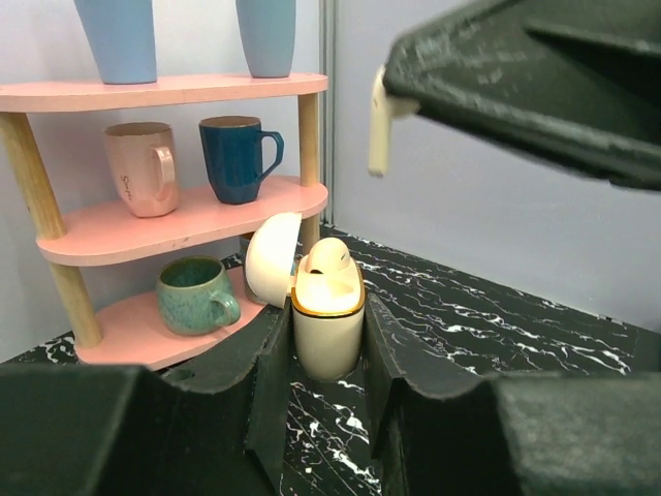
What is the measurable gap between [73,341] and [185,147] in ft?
1.167

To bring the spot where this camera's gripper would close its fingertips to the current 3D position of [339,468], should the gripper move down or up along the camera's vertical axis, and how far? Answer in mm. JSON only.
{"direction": "down", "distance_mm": 213}

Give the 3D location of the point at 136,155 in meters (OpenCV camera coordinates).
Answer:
(-0.233, -0.115, 0.477)

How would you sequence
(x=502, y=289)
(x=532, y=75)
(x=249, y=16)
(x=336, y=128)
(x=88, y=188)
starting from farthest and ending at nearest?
(x=336, y=128), (x=502, y=289), (x=88, y=188), (x=249, y=16), (x=532, y=75)

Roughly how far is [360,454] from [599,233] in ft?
1.824

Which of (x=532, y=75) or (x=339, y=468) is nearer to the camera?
(x=532, y=75)

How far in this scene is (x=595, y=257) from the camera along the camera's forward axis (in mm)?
704

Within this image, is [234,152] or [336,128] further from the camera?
[336,128]

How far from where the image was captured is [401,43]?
101 millimetres

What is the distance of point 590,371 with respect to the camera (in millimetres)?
558

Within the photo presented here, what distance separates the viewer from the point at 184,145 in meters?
0.688

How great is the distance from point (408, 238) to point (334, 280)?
0.827 meters

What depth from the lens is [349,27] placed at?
83.6cm

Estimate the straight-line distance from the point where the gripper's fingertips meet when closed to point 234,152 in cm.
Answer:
42.9

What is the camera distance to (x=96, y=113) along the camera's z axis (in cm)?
56.5

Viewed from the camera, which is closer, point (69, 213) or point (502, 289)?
point (69, 213)

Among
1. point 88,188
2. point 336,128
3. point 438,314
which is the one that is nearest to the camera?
point 88,188

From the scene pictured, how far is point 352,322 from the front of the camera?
118 millimetres

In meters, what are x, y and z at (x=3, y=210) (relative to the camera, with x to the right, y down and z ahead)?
(-0.421, -0.053, 0.510)

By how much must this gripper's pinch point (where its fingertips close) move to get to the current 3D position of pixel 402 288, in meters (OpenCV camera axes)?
(0.131, 0.049, 0.594)

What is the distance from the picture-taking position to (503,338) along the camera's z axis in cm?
61.9

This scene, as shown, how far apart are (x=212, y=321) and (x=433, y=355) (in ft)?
1.673

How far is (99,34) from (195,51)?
24.2cm

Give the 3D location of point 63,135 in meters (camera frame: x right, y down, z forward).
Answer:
(-0.364, -0.157, 0.541)

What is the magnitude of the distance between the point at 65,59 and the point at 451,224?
0.712 meters

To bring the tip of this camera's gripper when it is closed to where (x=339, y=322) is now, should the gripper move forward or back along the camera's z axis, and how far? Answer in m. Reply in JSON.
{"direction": "back", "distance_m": 0.034}

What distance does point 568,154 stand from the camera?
0.339 ft
